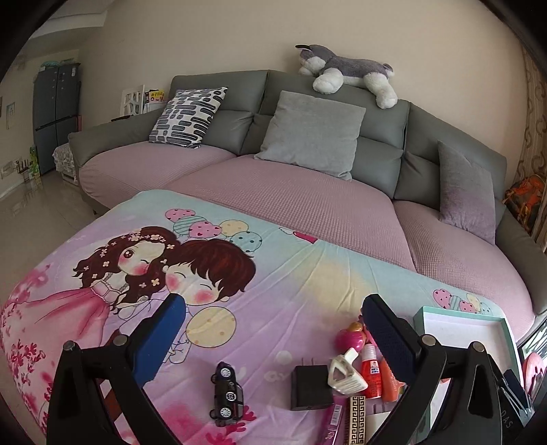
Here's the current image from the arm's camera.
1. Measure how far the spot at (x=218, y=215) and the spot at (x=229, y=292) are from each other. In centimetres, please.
21.1 centimetres
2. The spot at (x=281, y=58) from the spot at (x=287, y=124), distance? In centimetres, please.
67.9 centimetres
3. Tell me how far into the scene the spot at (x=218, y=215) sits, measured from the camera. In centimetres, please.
45.0 centimetres
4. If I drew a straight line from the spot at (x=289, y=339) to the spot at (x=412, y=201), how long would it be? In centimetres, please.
89.6 centimetres
